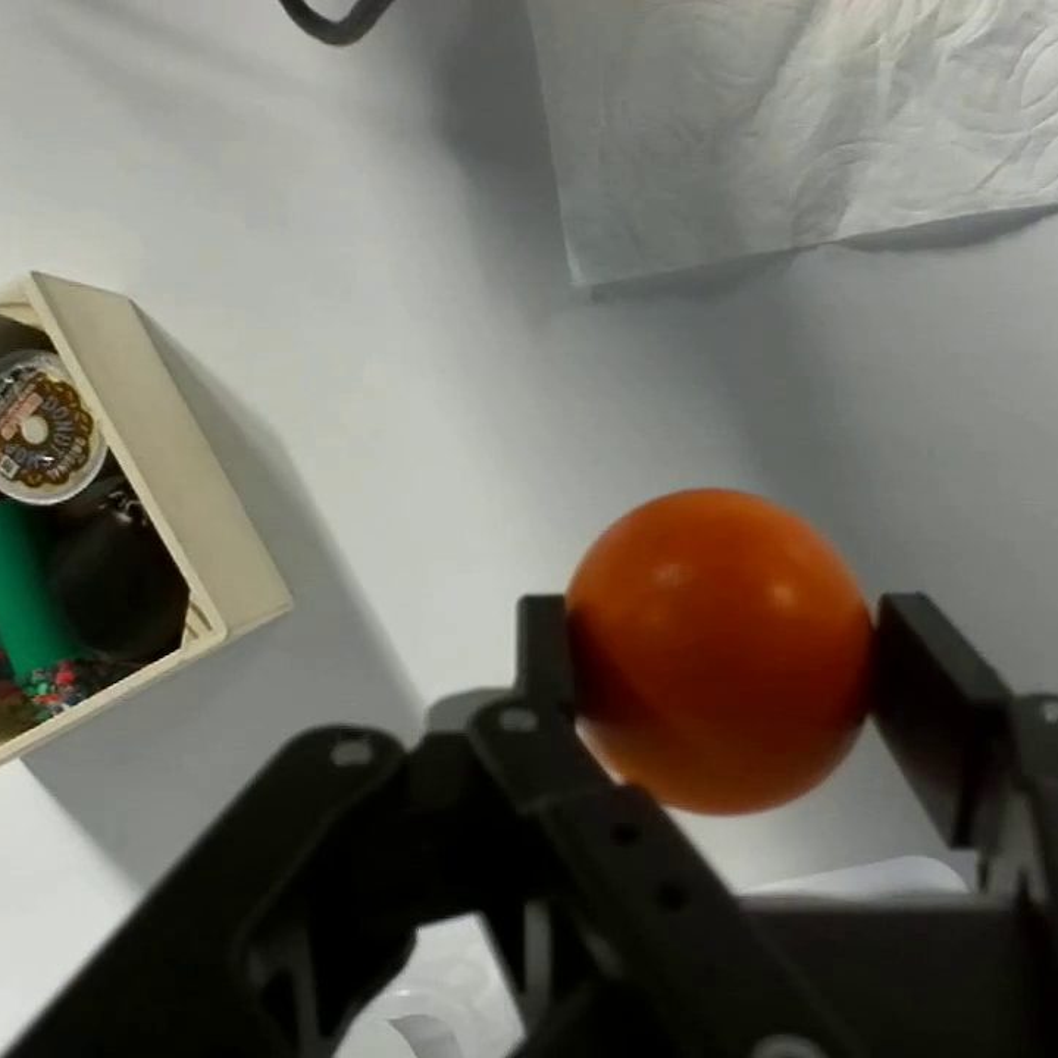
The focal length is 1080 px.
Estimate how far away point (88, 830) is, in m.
0.420
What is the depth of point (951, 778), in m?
0.137
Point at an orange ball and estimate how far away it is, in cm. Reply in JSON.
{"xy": [720, 622], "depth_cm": 14.9}
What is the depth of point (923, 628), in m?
0.152
